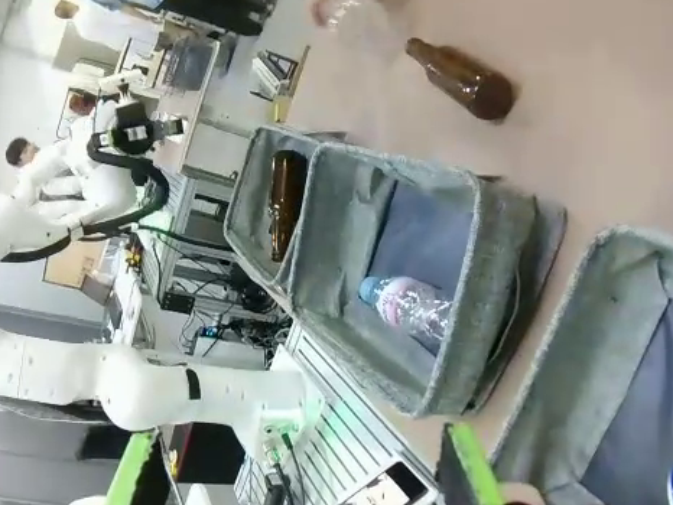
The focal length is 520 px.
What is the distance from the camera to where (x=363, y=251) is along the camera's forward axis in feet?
2.210

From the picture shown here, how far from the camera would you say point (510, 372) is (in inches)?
17.93

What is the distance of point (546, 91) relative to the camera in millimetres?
480

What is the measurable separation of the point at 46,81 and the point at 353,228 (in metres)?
5.065

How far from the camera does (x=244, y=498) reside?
1.088m

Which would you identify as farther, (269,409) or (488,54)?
(269,409)

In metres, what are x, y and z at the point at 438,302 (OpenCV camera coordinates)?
(0.100, 0.048, 0.500)

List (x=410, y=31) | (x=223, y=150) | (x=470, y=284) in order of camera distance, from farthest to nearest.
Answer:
(x=223, y=150), (x=410, y=31), (x=470, y=284)

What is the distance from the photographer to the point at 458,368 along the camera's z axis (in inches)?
16.62

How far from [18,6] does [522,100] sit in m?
5.498

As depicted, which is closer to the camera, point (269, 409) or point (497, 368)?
point (497, 368)

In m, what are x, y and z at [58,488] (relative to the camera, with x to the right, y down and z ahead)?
(-1.997, 1.696, 3.107)

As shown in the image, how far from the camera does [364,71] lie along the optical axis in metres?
0.799

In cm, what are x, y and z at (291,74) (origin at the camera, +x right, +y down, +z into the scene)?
(-27.5, -114.0, 318.3)

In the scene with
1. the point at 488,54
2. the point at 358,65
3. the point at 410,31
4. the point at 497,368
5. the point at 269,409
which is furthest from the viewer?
the point at 269,409

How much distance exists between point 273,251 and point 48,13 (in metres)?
5.039

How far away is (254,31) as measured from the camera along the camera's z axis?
14.155ft

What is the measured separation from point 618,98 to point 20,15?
5577mm

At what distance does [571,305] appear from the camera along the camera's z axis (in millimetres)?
330

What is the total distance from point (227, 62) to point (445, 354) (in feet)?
15.519

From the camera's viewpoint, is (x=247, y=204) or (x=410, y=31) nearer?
(x=410, y=31)

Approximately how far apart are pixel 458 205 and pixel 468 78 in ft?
0.438

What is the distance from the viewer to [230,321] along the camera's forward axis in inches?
98.97
